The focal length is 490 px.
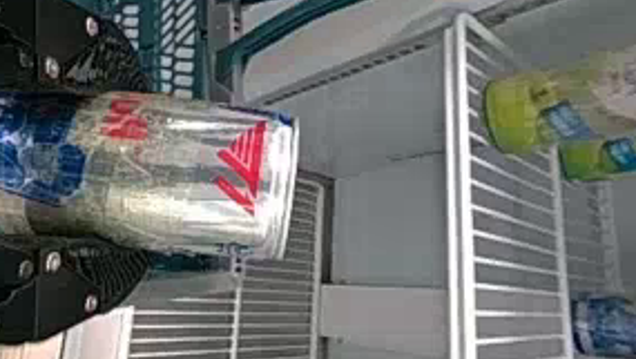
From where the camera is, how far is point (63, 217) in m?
0.154

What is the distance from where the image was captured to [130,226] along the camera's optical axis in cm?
15.5

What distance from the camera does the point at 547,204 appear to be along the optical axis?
433 mm

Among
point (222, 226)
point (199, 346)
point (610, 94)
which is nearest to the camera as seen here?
point (222, 226)

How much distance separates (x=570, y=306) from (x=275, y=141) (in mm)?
360

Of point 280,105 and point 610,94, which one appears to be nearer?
point 610,94

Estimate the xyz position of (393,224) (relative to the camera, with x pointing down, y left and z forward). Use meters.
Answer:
(0.069, -0.118, 0.767)

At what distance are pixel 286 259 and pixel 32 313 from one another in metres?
0.678

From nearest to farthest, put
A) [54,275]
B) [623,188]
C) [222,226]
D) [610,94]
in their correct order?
1. [54,275]
2. [222,226]
3. [610,94]
4. [623,188]

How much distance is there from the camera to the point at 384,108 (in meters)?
0.544

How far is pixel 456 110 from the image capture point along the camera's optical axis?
324 millimetres

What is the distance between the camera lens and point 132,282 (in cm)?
16.6

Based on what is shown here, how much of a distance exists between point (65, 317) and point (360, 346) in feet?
2.235

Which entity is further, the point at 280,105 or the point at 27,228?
the point at 280,105

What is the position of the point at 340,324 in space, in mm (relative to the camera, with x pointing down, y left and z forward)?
(232, -35, 786)

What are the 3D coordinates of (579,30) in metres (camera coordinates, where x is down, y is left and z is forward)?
(-0.115, -0.200, 0.370)

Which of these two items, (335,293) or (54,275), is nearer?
(54,275)

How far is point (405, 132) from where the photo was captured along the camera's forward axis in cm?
62.2

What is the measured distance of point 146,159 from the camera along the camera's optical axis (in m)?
0.153

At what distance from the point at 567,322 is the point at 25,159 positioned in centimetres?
40.8

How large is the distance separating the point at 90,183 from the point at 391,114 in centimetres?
44.9

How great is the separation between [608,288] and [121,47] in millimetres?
551

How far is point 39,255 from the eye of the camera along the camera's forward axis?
0.408ft
